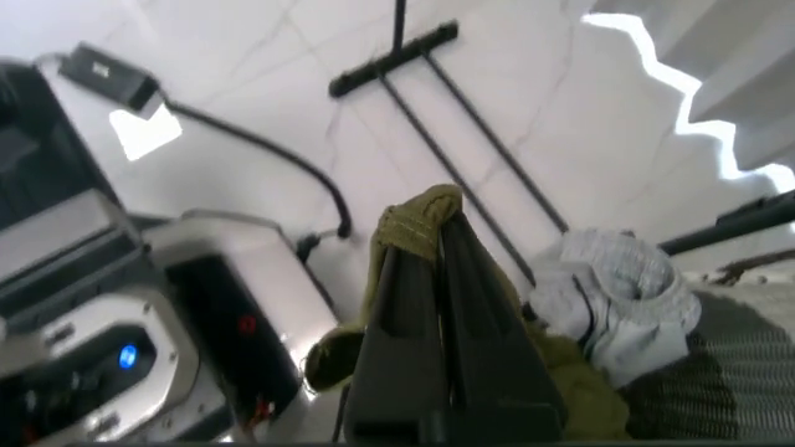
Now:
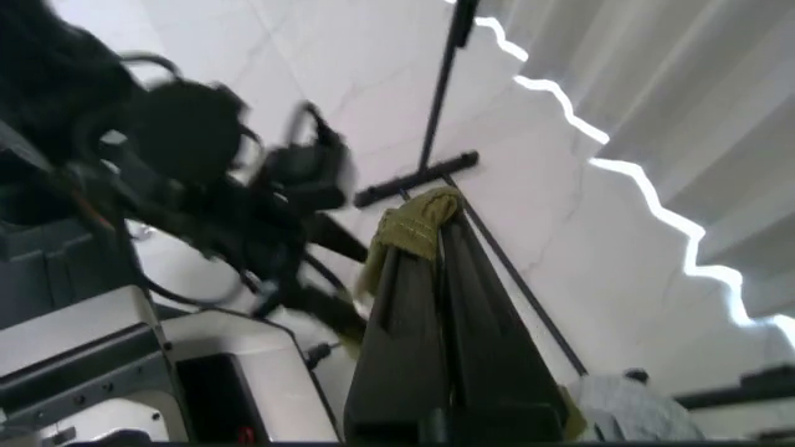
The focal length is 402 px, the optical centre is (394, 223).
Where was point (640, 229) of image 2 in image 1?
[633, 90]
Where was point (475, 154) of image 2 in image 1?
[454, 25]
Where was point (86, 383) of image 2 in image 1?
[73, 287]
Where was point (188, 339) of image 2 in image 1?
[174, 244]
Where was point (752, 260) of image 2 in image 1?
[747, 109]
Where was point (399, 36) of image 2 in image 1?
out of view
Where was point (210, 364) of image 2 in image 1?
[202, 265]
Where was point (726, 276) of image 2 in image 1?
[718, 131]
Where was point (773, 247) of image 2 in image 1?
[771, 92]
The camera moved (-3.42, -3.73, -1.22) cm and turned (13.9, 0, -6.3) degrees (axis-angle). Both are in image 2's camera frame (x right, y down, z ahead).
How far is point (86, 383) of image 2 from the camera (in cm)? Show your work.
In image 1: (73, 287)
Lens distortion: small
Without the rotation = (73, 287) rotated by (-13.9, 0, 6.3) degrees = (43, 354)
Shift in x = 43 - 86 = -43 px
Pixels from centre = 43 - 394 = -351 px
Depth = (focal length × move right - pixels from centre × move ahead) / shift = (402 × (-3.42) - (-351) × (-1.22)) / (-43) = (-1374.84 - 428.22) / (-43) = -1803.06 / (-43) = 41.9 cm
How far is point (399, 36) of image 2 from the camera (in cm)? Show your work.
In image 1: out of view, so can't triangulate
Estimated depth ≈ 153.0 cm
